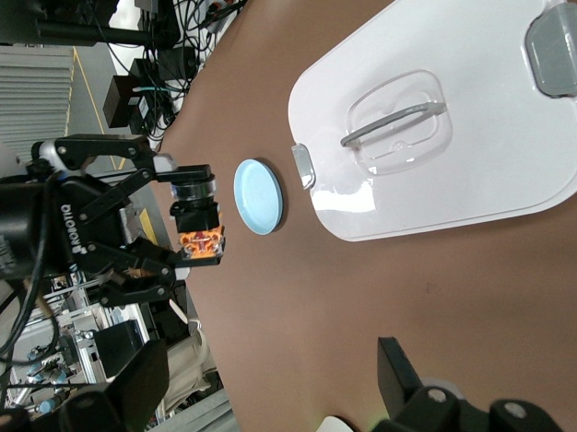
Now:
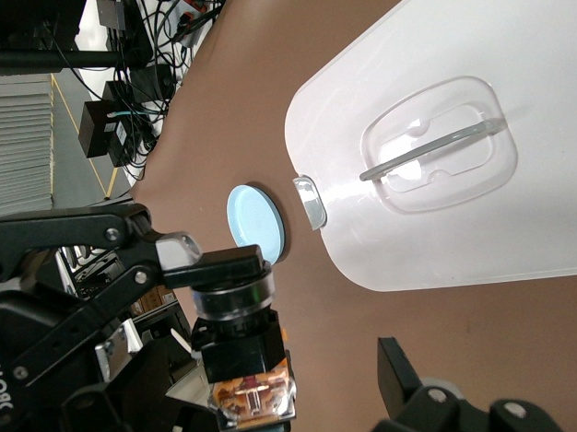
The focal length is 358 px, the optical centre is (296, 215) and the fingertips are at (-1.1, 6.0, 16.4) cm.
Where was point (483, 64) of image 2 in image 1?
[432, 60]
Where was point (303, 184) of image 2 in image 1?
[299, 150]
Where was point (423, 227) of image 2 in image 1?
[387, 186]
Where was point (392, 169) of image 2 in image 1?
[365, 138]
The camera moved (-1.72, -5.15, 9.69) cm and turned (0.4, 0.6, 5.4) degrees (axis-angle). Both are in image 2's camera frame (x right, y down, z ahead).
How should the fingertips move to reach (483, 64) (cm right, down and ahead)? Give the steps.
In image 1: (432, 60)
Lens distortion: small
With the camera's turn undone = (432, 60) rotated by (-0.4, -0.6, -5.4) degrees = (412, 52)
Disparity in x = 412 − 483 = -71 px
Pixels from centre = 412 − 296 = 116 px
Depth = (focal length × move right − pixels from centre × move ahead) ÷ disparity = (358 × (-1.72) − 116 × 9.69) ÷ (-71) = (-615.76 − 1124.04) ÷ (-71) = -1739.8 ÷ (-71) = 24.5 cm
Right of the camera ≈ 13.0 cm
Down from the camera ≈ -10.5 cm
From the fingertips = (right, down, depth) − fingertips = (13.0, -10.5, 24.5) − (-1.1, 6.0, 16.4) = (14.1, -16.5, 8.1) cm
Is that point where the fingertips would close? no
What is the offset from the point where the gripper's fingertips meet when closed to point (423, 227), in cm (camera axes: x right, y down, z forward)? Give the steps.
In image 1: (387, 186)
Lens distortion: small
With the camera's turn undone = (387, 186) rotated by (-0.4, -0.6, -5.4) degrees = (380, 180)
Disparity in y = 180 − 227 = -47 px
Pixels from centre = 180 − 215 = -35 px
Depth = (focal length × move down − pixels from centre × move ahead) ÷ disparity = (358 × (-5.15) − (-35) × 9.69) ÷ (-47) = (-1843.7 − (-339.15)) ÷ (-47) = -1504.55 ÷ (-47) = 32.0 cm
Right of the camera = (x − centre x) × depth ÷ focal length = (423 − 296) × 32.0 ÷ 358 = 11.4 cm
Down from the camera = (y − centre y) × depth ÷ focal length = (227 − 215) × 32.0 ÷ 358 = 1.1 cm
From the fingertips = (right, down, depth) − fingertips = (11.4, 1.1, 32.0) − (-1.1, 6.0, 16.4) = (12.5, -4.9, 15.6) cm
Is that point where the fingertips would close? no
